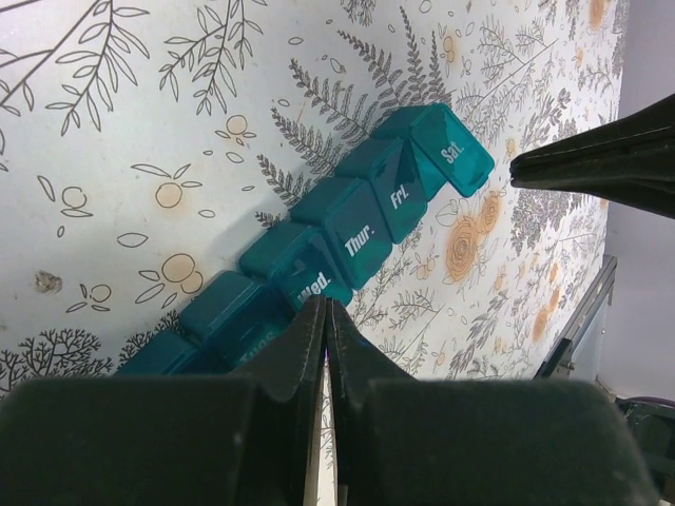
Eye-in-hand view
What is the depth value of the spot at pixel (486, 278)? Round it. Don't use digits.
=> thirty-one centimetres
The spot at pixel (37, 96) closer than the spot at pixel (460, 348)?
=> yep
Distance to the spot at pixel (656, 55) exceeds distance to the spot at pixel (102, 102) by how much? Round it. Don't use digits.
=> thirty-six centimetres
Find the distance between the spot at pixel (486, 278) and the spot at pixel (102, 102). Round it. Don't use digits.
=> twenty-eight centimetres
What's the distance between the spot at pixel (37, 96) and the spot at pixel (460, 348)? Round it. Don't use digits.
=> twenty-nine centimetres
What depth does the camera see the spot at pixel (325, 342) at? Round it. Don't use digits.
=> eleven centimetres
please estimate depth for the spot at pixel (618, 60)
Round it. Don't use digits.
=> forty-four centimetres
